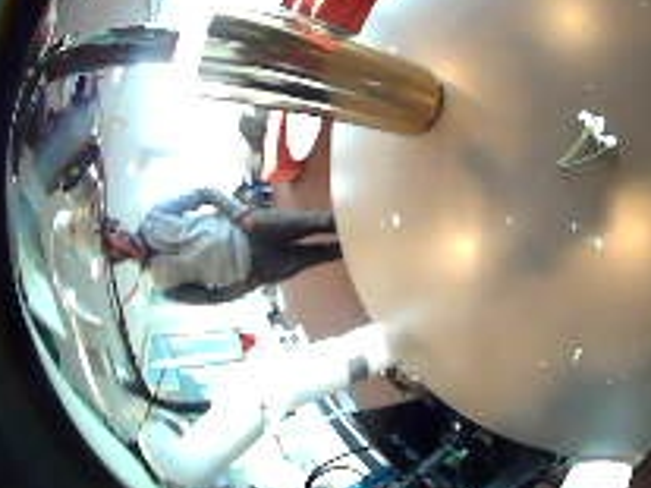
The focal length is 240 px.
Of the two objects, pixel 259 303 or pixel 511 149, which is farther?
pixel 259 303

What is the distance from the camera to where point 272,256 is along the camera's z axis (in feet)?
4.222

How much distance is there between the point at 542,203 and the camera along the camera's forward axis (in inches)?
5.96

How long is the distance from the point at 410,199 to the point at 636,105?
0.985 feet

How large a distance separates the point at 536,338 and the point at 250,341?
436.7 cm

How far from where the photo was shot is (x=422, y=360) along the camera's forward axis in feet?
1.158

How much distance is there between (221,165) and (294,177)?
2.302 metres

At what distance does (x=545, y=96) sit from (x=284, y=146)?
2883 millimetres

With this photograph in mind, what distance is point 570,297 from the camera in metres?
0.139

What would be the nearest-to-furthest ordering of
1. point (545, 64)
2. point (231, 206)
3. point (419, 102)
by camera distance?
point (545, 64) < point (419, 102) < point (231, 206)

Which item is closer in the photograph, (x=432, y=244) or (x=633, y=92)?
(x=633, y=92)

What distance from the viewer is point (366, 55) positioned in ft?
0.646

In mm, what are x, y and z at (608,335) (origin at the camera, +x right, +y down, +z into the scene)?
(229, 107, 106)

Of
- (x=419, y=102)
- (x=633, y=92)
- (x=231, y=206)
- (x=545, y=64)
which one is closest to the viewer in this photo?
(x=633, y=92)

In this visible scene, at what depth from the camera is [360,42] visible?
7.73 inches

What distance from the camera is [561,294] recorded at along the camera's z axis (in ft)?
0.484

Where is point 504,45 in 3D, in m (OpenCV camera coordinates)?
(0.175, -0.216, 0.143)

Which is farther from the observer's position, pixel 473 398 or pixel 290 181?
pixel 290 181

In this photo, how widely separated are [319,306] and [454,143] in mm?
3028

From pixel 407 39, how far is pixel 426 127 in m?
0.183

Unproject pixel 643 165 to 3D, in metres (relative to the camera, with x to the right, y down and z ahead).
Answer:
(0.230, -0.045, 0.058)

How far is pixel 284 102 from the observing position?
22.1 centimetres

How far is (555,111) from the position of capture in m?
0.118
